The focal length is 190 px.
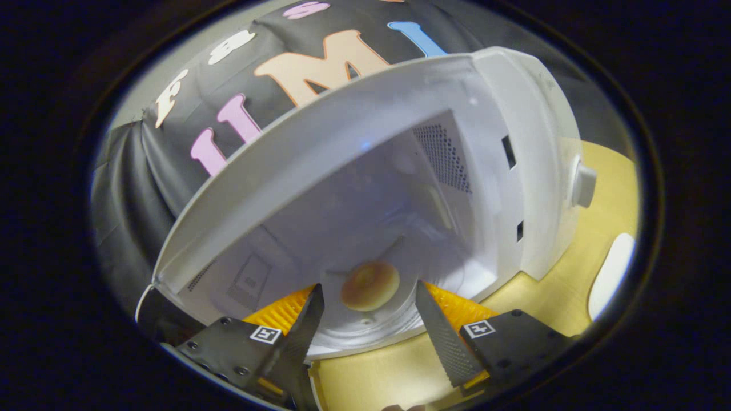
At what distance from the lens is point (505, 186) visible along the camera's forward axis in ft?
0.32

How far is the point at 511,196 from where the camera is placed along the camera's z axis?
100 millimetres

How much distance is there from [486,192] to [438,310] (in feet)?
0.30

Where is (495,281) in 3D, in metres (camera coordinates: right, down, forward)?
(0.135, 0.083, 0.140)

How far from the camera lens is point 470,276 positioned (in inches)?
6.24

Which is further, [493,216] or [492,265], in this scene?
[492,265]

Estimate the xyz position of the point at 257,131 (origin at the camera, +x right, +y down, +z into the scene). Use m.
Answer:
(-0.293, -0.244, 0.384)

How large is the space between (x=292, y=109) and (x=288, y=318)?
50.7cm

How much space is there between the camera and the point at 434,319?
88 mm

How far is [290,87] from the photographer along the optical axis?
0.36m

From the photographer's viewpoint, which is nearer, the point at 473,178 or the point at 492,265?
the point at 473,178

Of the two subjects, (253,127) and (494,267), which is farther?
(253,127)

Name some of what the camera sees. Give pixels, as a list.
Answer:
- white microwave oven [514,160]

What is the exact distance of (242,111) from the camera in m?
0.35

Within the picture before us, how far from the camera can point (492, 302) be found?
155 mm

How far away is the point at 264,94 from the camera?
1.138 ft

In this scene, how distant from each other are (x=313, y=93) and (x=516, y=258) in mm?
561

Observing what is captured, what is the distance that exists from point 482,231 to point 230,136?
0.59 metres
